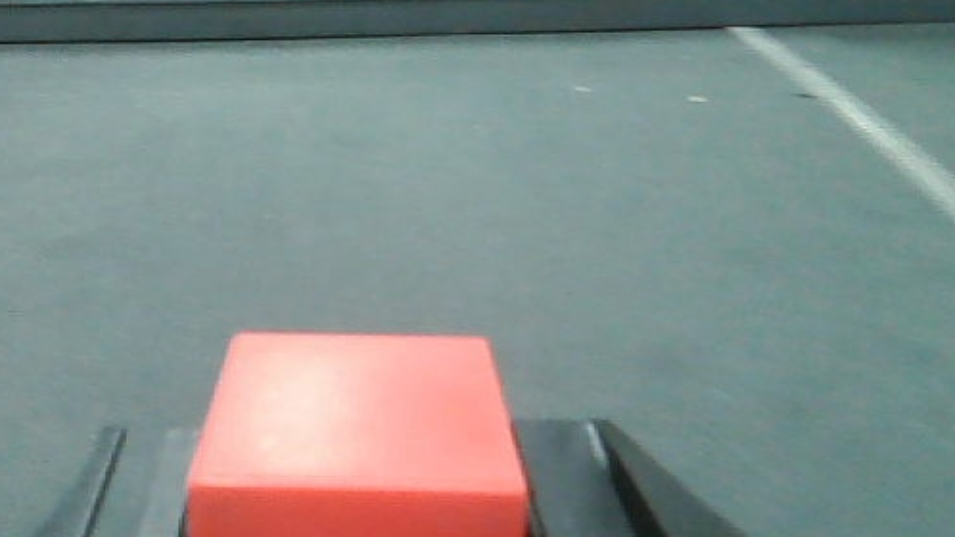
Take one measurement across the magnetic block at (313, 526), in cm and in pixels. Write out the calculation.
Real span ~ 3.3 cm
Opposite edges: (186, 526), (530, 526)
Apparent span = 530 - 186 = 344 px
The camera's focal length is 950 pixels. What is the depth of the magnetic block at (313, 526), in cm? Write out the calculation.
Depth = focal length * real span / apparent span = 950 * 3.3 / 344 = 9.1 cm
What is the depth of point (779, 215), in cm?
61.1
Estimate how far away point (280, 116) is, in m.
0.80
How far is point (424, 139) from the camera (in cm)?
74.4
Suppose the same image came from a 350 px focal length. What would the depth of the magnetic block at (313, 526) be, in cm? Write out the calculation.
Depth = focal length * real span / apparent span = 350 * 3.3 / 344 = 3.4 cm
